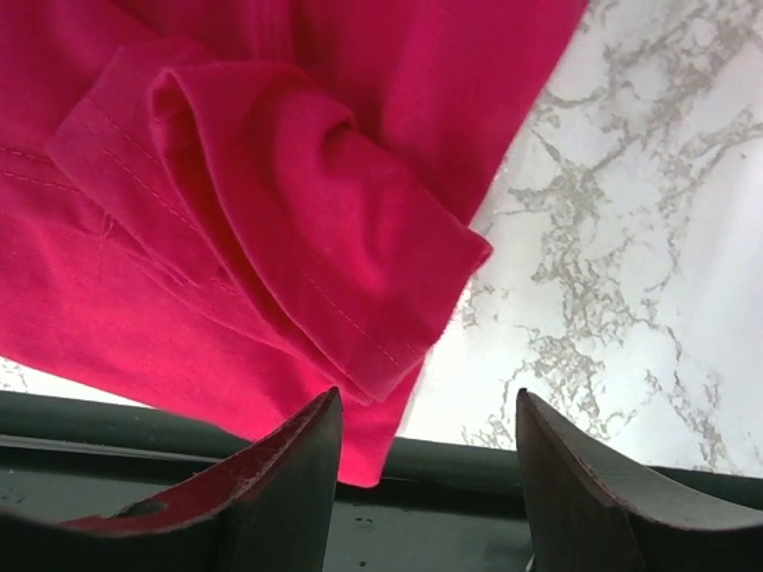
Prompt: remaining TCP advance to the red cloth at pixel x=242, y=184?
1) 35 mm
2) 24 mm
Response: 1)

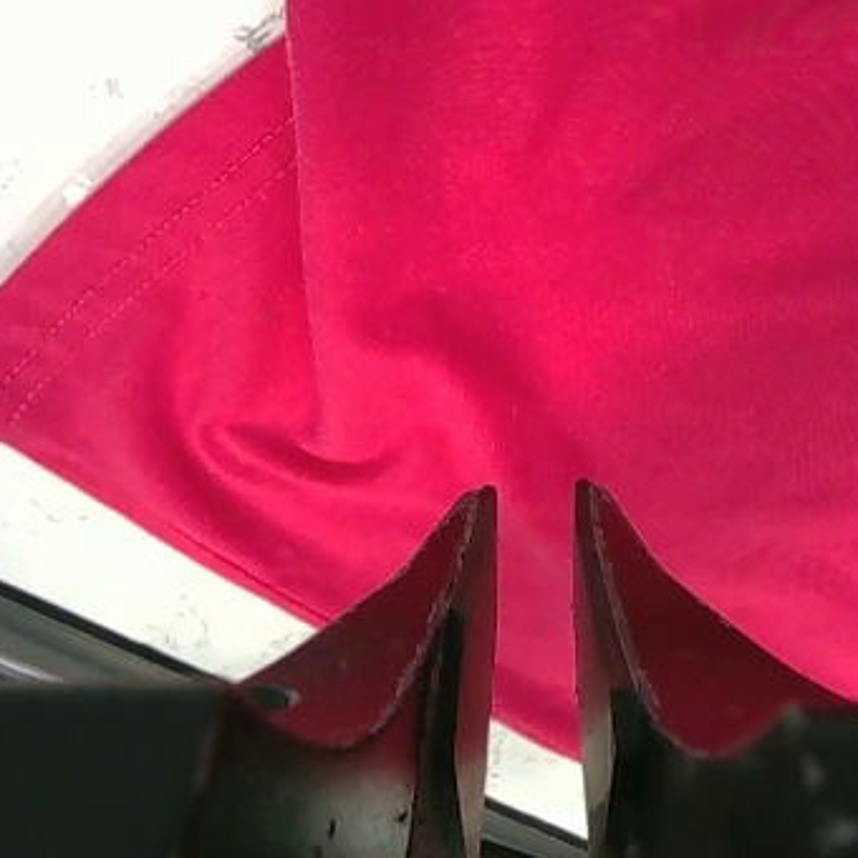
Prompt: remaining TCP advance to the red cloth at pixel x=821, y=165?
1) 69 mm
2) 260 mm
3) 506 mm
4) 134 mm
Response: 1)

